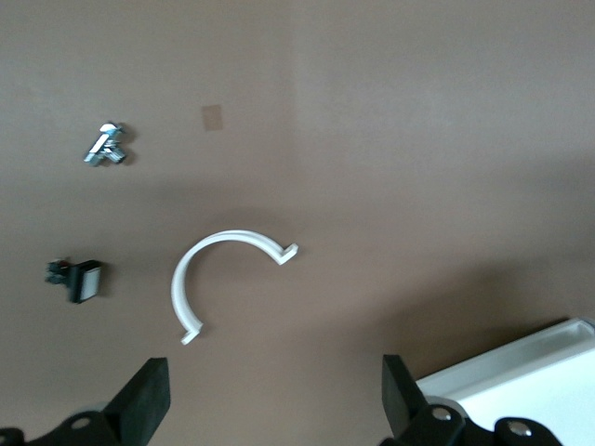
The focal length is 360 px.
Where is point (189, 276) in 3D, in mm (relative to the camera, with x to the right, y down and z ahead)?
(-149, 66, 482)

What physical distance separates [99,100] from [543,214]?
0.581 metres

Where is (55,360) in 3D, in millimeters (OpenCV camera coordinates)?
(-347, 188, 505)

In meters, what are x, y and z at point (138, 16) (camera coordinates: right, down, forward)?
(-0.187, -0.243, 0.411)

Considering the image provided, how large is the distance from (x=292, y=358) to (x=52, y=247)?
35.5 cm

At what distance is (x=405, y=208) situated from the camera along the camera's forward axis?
1.534ft

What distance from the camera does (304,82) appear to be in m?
0.431

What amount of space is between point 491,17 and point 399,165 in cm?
20.0

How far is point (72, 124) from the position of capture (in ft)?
1.431

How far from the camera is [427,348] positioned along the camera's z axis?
1.683ft

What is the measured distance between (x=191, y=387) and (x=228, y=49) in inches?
18.05

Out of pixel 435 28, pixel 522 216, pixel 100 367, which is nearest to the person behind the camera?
pixel 435 28

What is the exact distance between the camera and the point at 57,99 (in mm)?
429

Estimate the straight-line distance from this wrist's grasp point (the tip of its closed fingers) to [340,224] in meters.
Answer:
0.320

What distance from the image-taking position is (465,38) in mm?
424

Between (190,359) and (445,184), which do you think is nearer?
(445,184)

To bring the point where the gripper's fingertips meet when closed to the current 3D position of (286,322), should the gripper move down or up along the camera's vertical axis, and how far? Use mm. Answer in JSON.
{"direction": "down", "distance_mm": 71}

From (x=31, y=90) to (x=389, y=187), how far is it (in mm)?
450

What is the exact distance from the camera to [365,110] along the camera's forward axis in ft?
1.443

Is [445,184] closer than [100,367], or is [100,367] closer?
[445,184]

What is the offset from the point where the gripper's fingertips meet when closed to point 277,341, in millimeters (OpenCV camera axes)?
(-22, 99, 342)

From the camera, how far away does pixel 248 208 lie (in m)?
0.463

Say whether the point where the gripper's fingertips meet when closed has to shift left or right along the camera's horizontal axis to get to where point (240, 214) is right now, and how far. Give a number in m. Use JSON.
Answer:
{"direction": "left", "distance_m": 0.067}

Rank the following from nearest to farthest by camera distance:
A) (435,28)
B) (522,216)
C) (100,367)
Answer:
(435,28) < (522,216) < (100,367)

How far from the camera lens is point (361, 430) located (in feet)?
1.776

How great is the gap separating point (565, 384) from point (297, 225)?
0.380 meters

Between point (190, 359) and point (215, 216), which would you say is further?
point (190, 359)
